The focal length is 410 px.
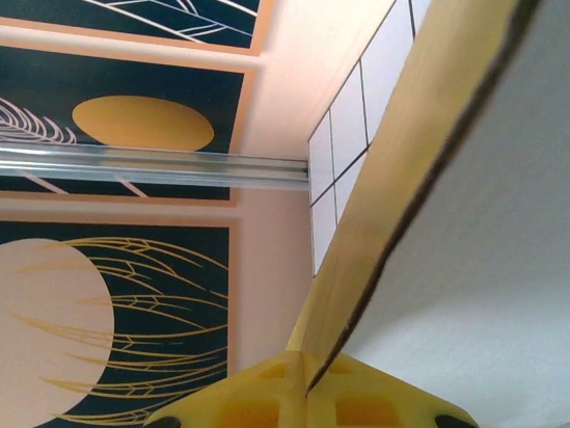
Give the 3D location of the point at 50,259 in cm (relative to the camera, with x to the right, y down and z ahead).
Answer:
(-33.8, 6.5, 59.5)

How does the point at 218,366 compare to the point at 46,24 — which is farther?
the point at 218,366

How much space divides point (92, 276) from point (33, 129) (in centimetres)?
21.7

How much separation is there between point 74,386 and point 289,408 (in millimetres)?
607

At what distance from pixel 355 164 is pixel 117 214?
0.39 metres

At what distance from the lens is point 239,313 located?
0.62 m

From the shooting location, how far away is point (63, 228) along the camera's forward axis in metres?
0.61

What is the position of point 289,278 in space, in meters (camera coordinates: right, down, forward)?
(0.007, 0.103, 0.649)

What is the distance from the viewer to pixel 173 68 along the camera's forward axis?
1.431 ft

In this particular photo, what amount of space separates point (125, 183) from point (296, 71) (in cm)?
34.2

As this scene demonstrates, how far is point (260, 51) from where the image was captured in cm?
41.1

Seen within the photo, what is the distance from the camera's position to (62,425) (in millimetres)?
544

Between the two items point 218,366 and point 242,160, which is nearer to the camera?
point 218,366

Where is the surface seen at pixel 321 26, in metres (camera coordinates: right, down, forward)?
(0.033, -0.171, 0.377)

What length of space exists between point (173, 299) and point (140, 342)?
7.4cm

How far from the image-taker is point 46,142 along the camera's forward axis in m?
0.60

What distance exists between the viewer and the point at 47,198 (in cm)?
61.4

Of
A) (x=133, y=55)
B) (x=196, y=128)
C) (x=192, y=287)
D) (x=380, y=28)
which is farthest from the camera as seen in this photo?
(x=192, y=287)

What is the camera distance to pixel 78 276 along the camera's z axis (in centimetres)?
59.6

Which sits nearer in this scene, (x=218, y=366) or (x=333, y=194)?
(x=333, y=194)

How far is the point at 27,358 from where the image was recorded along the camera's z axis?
557mm

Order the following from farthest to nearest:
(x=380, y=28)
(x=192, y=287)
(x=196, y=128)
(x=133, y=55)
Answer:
1. (x=192, y=287)
2. (x=196, y=128)
3. (x=133, y=55)
4. (x=380, y=28)

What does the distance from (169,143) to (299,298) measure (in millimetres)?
307
